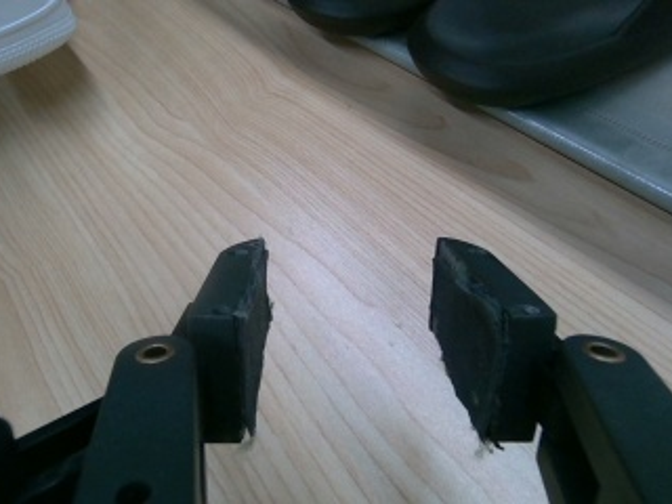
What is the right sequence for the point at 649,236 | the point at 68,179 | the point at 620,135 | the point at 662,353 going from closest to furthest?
the point at 662,353 < the point at 649,236 < the point at 620,135 < the point at 68,179

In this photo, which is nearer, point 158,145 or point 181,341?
point 181,341

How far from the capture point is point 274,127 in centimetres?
24.3

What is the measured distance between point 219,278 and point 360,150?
0.156 metres

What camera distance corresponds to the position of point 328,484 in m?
0.149

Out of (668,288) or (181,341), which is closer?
(181,341)

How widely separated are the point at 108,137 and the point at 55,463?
0.231 metres

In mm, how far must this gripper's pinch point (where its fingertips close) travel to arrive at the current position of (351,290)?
74

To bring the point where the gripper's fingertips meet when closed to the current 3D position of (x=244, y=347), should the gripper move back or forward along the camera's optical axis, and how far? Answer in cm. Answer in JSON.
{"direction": "back", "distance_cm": 3.8}

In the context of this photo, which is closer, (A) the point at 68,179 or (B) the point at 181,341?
(B) the point at 181,341

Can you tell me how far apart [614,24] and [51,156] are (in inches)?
11.40

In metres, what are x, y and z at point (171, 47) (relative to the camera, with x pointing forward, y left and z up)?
(0.295, 0.109, 0.135)

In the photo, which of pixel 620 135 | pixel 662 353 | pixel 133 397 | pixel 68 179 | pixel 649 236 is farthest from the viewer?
pixel 68 179

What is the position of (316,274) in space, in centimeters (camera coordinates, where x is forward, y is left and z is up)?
(19.2, 0.9, -0.9)

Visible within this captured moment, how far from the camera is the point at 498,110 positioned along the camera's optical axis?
0.222m

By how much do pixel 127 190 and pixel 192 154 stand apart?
38 millimetres

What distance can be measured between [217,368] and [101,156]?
0.216 m

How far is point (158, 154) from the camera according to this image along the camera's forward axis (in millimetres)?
241

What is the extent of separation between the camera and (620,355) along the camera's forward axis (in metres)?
0.072

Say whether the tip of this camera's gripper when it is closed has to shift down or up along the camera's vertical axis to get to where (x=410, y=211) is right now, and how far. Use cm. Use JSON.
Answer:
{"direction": "up", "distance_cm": 2.7}

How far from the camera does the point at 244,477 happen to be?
15.2 centimetres

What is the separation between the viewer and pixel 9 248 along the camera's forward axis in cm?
21.6

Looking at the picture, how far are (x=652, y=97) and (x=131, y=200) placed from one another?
256 millimetres

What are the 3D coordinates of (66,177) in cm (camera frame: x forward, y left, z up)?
(23.9, 14.7, 4.1)

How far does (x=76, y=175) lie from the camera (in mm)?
239

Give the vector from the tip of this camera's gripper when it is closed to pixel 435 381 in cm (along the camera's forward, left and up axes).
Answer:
(5.1, -3.2, -3.7)

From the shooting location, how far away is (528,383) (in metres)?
0.078
